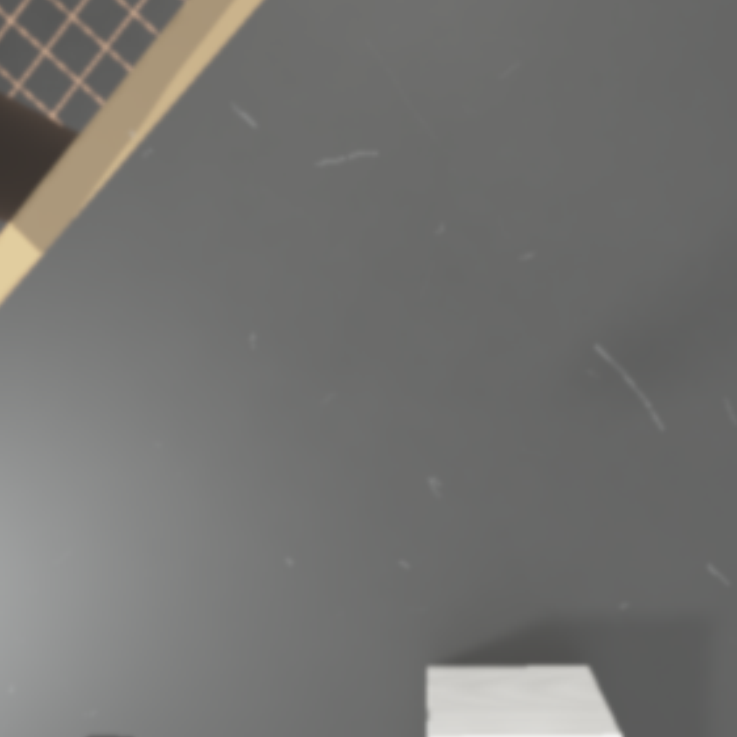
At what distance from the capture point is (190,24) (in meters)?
0.236

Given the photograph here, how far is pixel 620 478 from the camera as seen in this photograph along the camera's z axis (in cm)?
23.8

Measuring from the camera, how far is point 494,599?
24.1 centimetres

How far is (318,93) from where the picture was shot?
235 mm

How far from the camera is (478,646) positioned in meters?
0.242
